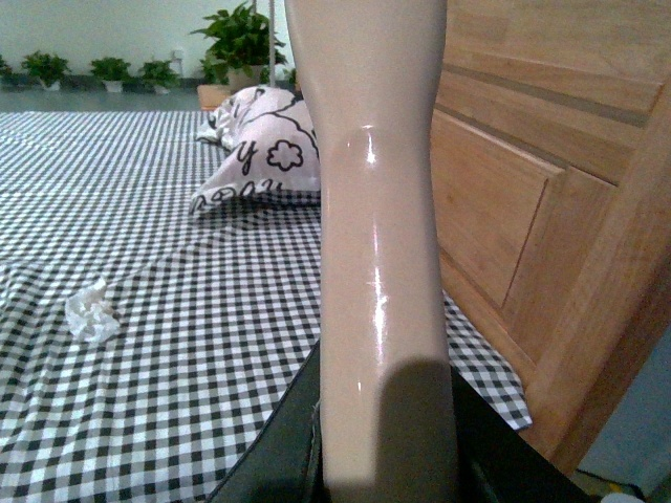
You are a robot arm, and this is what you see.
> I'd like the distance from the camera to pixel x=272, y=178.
78.1 cm
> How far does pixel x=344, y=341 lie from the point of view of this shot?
7.1 cm
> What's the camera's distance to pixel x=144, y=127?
118.6 cm
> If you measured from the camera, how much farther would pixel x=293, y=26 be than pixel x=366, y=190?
2.3 cm
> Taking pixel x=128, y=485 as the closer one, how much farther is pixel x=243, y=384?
9.3 cm
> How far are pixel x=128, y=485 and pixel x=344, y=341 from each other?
41.0 cm
